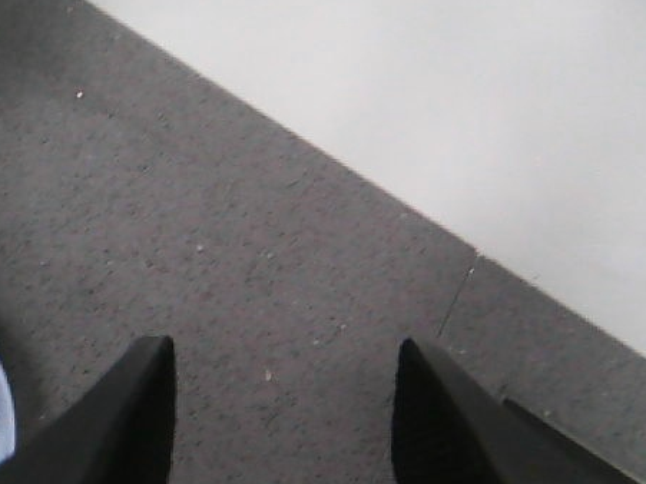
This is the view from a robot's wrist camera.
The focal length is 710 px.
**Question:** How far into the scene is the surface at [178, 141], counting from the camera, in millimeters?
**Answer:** Looks like 563 millimeters.

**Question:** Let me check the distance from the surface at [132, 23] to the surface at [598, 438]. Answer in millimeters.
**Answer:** About 492 millimeters.

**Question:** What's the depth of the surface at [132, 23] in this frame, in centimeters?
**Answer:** Maybe 60.4 centimeters.

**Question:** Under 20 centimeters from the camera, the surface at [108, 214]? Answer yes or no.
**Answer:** no

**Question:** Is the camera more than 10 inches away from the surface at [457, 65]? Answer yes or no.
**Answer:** yes

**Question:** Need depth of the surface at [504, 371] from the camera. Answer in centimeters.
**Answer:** It's 53.8 centimeters away.

